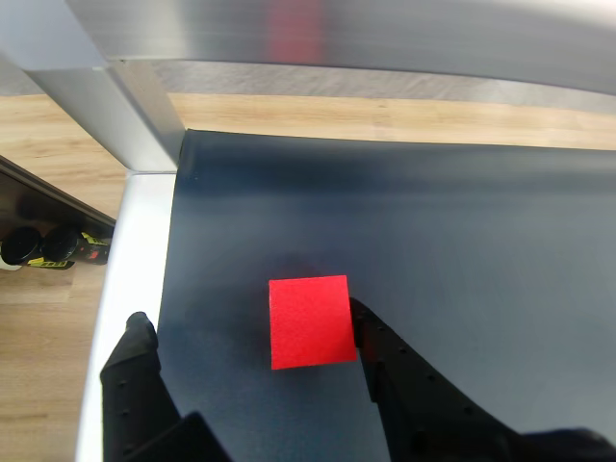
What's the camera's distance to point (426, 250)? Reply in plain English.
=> That's 0.179m.
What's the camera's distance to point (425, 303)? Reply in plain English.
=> That's 0.168m.
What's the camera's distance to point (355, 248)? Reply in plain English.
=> That's 0.176m.
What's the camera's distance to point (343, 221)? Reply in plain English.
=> That's 0.181m.
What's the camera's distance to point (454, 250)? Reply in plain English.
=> That's 0.181m.
